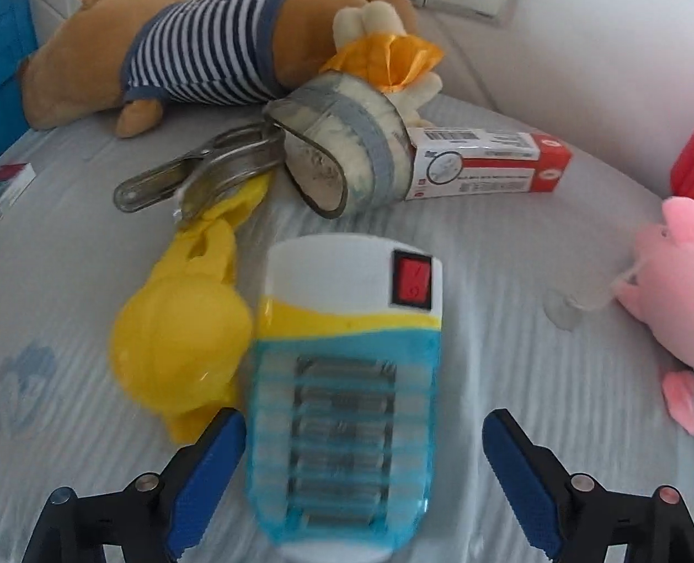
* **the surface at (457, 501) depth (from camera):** 11.0 cm
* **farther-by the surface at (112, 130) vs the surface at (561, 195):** 4.0 cm
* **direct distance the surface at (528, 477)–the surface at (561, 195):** 23.9 cm
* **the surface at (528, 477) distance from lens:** 6.9 cm
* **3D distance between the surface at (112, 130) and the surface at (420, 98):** 30.6 cm
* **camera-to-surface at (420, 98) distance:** 18.8 cm
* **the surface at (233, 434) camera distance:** 9.7 cm
